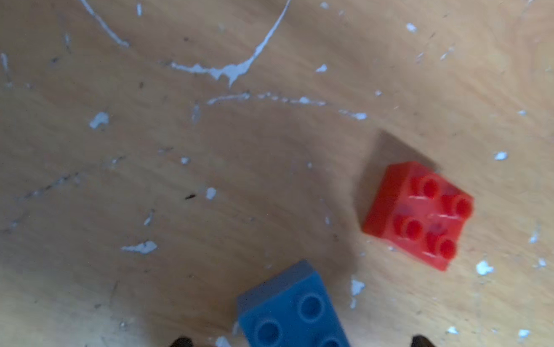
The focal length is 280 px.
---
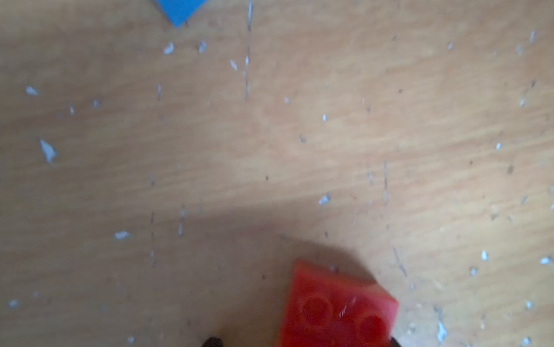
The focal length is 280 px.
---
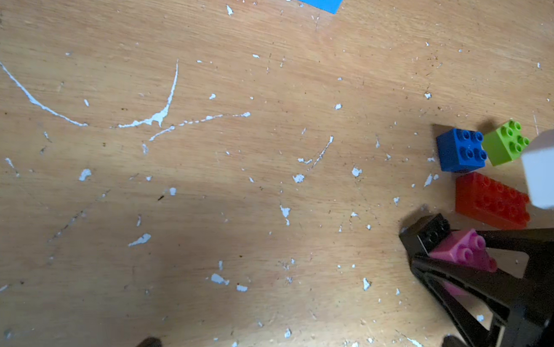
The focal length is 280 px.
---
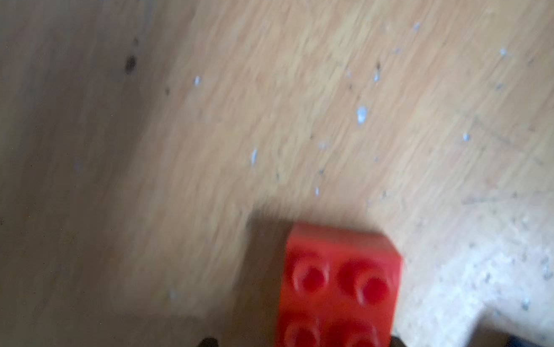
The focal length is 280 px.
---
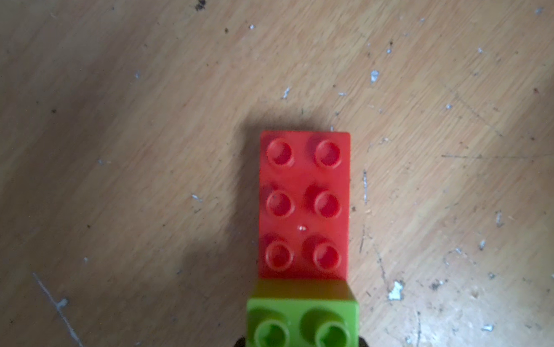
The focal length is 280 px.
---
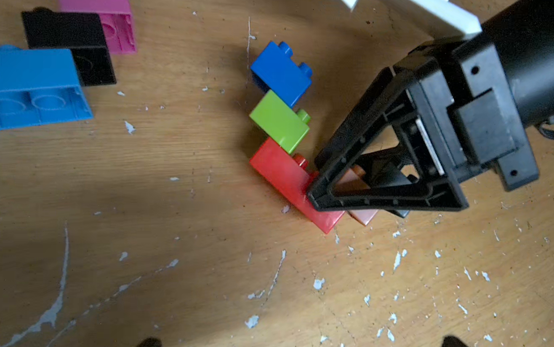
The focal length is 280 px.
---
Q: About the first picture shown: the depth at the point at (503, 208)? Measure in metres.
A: The point at (503, 208) sits about 0.134 meters away.
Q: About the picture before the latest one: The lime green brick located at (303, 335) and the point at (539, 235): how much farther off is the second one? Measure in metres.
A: My estimate is 0.030 meters.
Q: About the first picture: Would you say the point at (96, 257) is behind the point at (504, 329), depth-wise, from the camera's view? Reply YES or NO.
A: NO.
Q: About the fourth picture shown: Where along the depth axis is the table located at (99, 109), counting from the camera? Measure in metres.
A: It's roughly 0.098 meters from the lens.
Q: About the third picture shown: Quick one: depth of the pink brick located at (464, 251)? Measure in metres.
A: The pink brick located at (464, 251) sits about 0.185 meters away.
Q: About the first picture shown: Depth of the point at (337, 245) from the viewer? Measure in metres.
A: I'd estimate 0.121 meters.
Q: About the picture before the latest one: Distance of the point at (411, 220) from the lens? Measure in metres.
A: It's about 0.111 meters away.
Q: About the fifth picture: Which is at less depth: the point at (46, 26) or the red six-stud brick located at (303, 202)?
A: The nearer one is the red six-stud brick located at (303, 202).
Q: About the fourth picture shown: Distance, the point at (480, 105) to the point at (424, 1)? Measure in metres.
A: Straight line: 0.033 meters.
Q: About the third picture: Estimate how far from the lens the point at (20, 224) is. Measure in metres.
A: 0.152 meters, roughly.
